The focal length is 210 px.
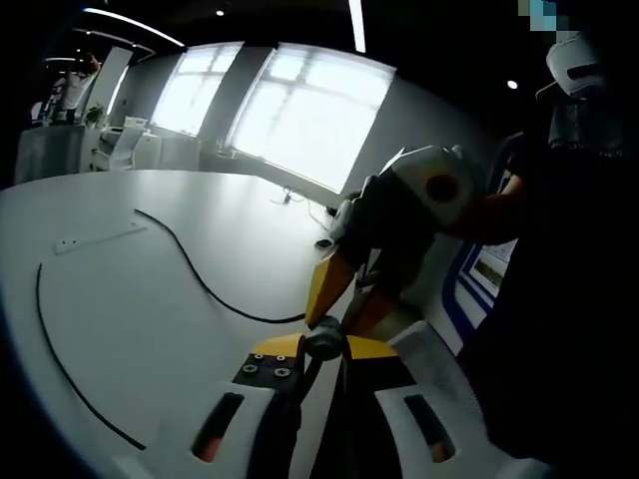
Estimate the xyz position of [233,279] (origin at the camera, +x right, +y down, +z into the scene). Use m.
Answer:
(-0.204, 0.086, 0.445)

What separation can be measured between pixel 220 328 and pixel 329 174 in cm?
237.9

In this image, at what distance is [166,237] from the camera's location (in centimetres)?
44.7

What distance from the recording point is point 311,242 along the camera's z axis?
35.19 inches

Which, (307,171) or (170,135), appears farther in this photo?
(170,135)

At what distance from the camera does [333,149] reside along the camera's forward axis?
2384 millimetres

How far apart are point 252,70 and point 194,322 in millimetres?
3538

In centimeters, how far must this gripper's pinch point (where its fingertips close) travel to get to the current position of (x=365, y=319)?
3.6

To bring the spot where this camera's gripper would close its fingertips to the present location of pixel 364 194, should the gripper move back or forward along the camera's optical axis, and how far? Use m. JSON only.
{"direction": "forward", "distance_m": 0.059}

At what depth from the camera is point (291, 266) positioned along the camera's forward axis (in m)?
0.623

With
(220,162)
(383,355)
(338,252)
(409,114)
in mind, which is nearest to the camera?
(383,355)

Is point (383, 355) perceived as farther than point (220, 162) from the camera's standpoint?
No

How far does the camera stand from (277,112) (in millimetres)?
2429

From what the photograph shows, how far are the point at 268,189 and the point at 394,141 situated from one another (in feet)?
5.011

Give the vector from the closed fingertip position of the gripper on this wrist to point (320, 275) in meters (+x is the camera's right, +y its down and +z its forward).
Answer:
(-0.005, -0.035, 0.027)

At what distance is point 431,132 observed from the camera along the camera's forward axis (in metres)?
1.968

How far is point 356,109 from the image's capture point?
2.198 meters

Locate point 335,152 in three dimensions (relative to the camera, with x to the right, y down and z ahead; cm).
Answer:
(15.5, -108.3, 238.6)

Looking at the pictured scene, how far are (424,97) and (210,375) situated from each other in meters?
2.880

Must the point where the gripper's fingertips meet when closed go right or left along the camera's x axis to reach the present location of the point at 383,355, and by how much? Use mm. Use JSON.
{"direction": "right", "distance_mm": 25}

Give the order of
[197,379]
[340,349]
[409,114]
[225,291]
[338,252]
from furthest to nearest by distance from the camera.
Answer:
[409,114] → [225,291] → [197,379] → [338,252] → [340,349]

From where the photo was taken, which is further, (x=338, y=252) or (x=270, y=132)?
(x=270, y=132)

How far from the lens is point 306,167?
2512 millimetres

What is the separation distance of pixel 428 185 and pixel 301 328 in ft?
1.177

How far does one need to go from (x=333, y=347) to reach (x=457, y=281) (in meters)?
2.164

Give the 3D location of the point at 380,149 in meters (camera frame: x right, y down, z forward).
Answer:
(0.656, -1.054, 2.176)

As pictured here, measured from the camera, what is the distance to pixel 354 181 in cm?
233.0
